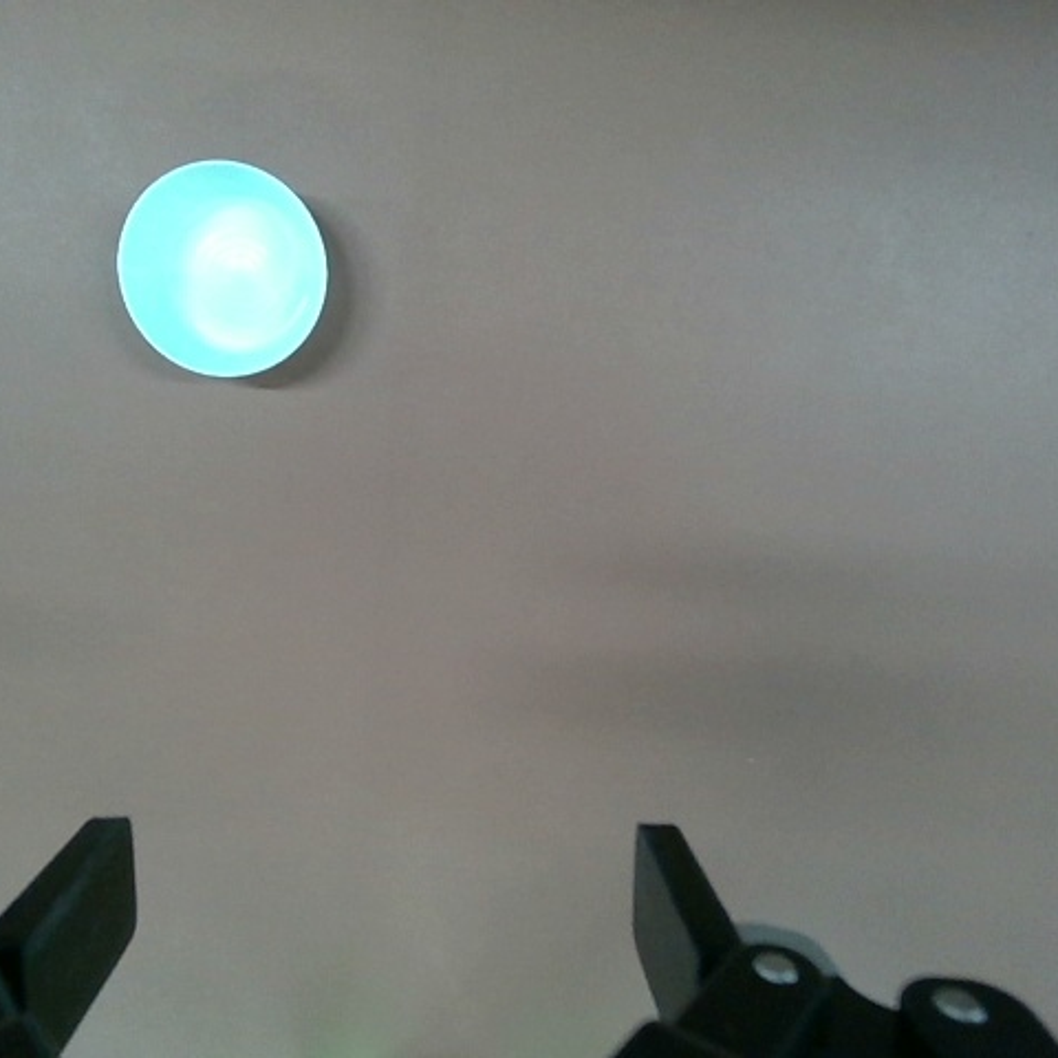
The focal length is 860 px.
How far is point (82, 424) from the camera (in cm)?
54.5
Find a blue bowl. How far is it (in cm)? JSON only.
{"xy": [223, 270], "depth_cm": 52.4}
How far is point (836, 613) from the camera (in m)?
0.57
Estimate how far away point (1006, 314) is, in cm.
53.3
